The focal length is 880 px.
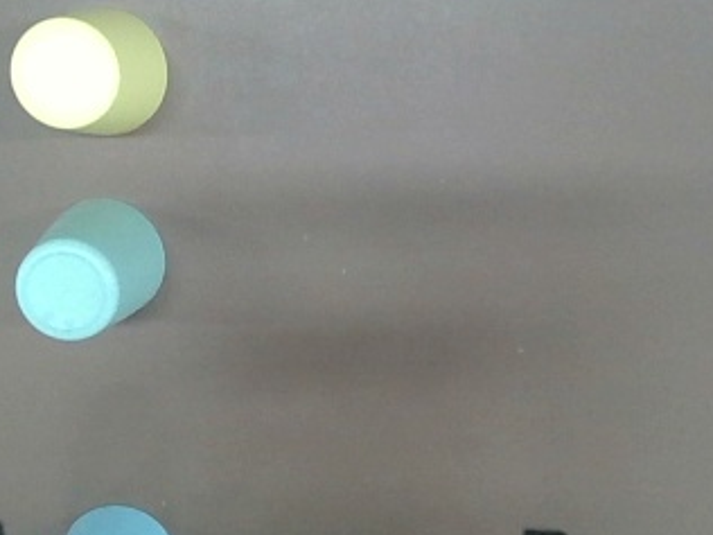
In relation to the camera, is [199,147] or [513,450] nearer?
[199,147]

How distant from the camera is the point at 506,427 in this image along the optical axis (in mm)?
574

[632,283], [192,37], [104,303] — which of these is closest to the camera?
[104,303]

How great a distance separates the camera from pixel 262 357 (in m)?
0.56

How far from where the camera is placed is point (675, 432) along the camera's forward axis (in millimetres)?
576

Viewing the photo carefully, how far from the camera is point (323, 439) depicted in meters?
0.57

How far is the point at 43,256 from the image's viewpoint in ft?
1.50

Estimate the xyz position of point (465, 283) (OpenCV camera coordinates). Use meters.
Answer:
(0.068, 0.010, 0.551)

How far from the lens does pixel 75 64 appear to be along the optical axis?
438 millimetres

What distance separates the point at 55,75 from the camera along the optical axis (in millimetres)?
438

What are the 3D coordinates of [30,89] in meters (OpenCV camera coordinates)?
(-0.168, -0.092, 0.439)

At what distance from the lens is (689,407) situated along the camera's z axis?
57.3 centimetres

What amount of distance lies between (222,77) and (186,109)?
29 millimetres

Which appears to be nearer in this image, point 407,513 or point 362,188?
point 362,188

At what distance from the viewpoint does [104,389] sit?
0.56m

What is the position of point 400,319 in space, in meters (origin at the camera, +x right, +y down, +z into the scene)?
(0.027, 0.032, 0.556)

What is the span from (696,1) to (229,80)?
282 mm

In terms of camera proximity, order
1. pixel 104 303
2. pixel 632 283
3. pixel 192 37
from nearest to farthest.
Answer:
pixel 104 303, pixel 192 37, pixel 632 283

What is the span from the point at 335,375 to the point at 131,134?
198mm

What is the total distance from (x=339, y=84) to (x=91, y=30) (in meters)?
0.15

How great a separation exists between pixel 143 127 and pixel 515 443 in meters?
0.31

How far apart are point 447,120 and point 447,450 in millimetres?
213
